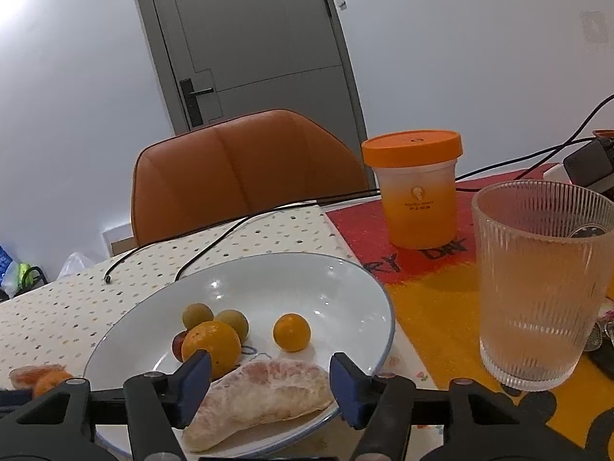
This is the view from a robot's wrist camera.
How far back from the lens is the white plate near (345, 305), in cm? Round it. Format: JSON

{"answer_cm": 24}

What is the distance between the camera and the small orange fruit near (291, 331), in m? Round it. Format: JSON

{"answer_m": 0.23}

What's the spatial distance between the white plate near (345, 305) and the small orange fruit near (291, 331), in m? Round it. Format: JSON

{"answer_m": 0.04}

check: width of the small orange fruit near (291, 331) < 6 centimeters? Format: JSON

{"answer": true}

